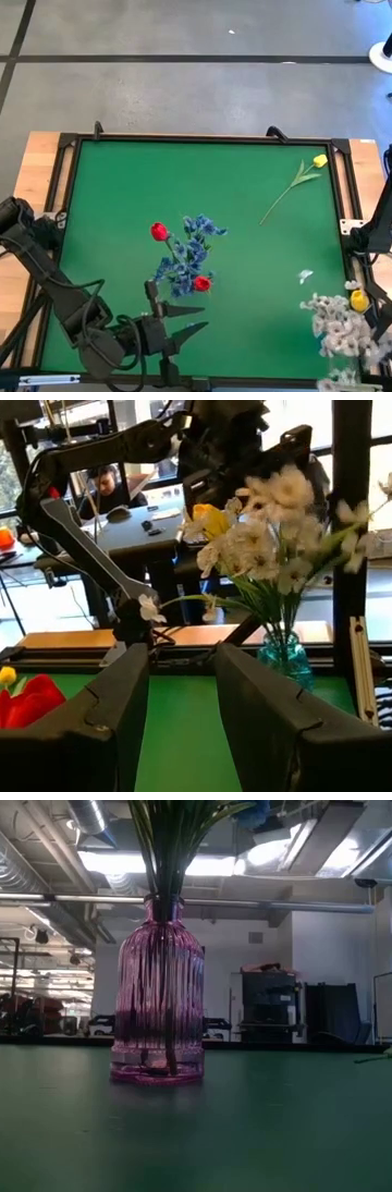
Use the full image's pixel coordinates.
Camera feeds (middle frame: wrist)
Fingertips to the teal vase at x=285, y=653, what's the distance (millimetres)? ~418 mm.
